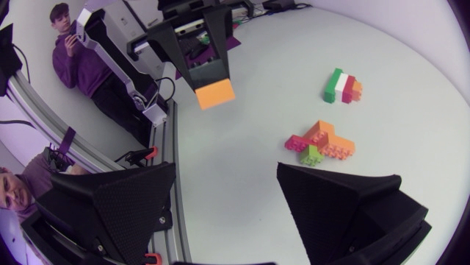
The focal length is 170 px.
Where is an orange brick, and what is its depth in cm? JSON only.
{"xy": [214, 94], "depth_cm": 14.3}
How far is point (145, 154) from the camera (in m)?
0.393
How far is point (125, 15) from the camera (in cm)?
164.7
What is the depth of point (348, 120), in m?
0.274
